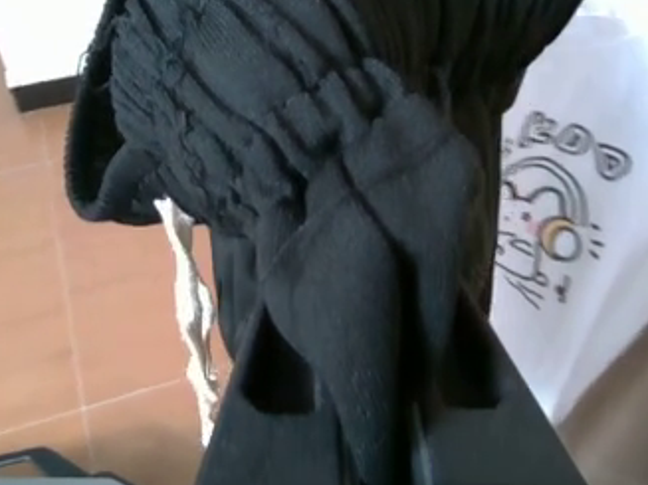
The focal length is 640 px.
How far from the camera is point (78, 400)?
52.03 inches

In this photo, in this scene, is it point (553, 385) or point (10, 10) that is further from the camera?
point (10, 10)

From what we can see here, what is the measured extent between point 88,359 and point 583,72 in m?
1.192

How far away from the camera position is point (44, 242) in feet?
5.239

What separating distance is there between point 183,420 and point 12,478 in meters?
0.381

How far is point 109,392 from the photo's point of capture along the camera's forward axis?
1.336 meters

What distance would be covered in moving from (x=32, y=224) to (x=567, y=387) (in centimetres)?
138.3

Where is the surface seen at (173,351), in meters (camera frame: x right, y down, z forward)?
(-0.338, 0.244, 1.411)

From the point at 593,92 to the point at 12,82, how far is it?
187.9cm

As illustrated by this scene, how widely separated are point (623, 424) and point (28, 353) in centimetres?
118.1

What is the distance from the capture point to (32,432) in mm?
1271

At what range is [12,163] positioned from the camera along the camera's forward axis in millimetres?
1788

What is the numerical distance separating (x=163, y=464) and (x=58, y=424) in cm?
24.0

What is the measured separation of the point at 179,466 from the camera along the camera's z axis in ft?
4.075

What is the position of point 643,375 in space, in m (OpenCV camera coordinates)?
(0.421, 0.176, 0.855)

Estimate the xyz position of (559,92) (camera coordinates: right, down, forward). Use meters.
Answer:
(0.207, -0.132, 0.566)

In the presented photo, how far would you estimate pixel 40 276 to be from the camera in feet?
5.002

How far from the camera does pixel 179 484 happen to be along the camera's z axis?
121.9 centimetres

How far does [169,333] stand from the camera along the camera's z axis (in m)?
1.436

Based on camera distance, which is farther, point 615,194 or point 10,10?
point 10,10
